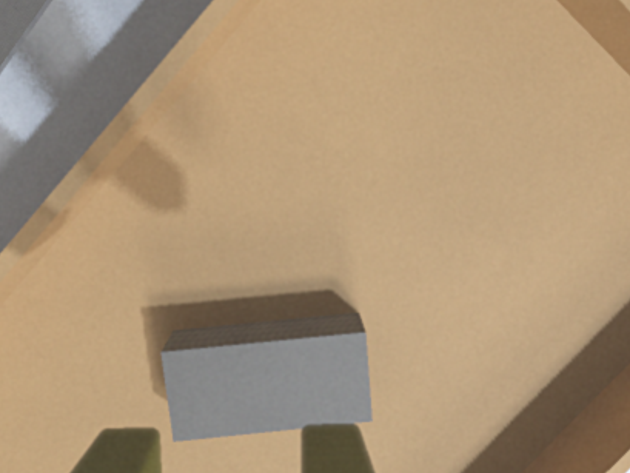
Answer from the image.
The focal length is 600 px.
the tray at x=384, y=191 depth value: 0.165 m
camera proximity point x=196, y=43 vs the block at x=267, y=376: point x=196, y=43
point x=627, y=2 range from camera: 0.135 m
front-most of point x=584, y=11, point x=499, y=385: point x=584, y=11
distance camera to point x=168, y=225: 0.165 m
Distance (the tray at x=384, y=191, point x=196, y=43): 0.064 m
